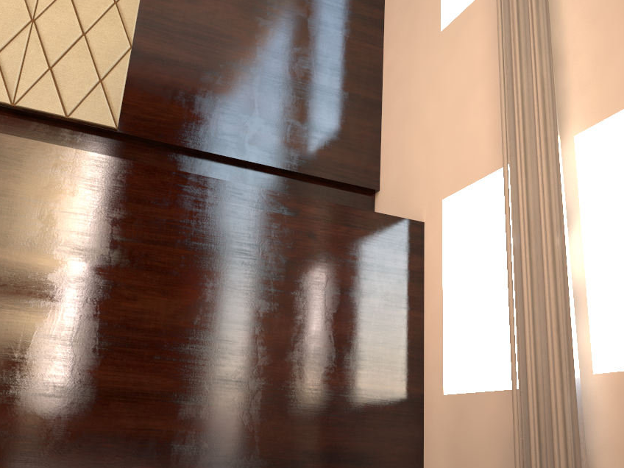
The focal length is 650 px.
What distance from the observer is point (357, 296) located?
3.73 metres

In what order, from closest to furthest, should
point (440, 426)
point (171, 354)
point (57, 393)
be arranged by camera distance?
1. point (57, 393)
2. point (171, 354)
3. point (440, 426)

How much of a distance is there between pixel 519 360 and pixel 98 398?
6.36 feet

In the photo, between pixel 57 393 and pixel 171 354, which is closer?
pixel 57 393

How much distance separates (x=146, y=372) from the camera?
3.16m

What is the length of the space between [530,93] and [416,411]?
5.98 feet

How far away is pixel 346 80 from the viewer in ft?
15.9

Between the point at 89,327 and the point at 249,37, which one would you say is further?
the point at 249,37

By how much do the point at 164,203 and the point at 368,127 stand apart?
1.93 m

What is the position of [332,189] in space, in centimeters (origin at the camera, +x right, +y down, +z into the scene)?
(15, -32, 463)

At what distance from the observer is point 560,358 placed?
270 centimetres

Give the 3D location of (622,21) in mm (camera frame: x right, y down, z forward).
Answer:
(1343, -917, 2807)

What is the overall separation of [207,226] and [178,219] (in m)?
0.16

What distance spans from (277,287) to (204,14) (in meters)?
2.13

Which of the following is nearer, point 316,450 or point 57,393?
point 57,393

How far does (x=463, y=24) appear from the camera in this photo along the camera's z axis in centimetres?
402

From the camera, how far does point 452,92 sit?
4006 millimetres

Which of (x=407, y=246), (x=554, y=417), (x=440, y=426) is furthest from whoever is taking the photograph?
(x=407, y=246)

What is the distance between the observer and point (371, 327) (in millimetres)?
3713

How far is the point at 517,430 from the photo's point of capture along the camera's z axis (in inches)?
112

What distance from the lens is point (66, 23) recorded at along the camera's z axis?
4.05 m

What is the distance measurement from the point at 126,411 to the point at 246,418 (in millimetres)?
587

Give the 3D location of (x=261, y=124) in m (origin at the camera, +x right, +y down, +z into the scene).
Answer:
(-0.35, -0.75, 4.46)
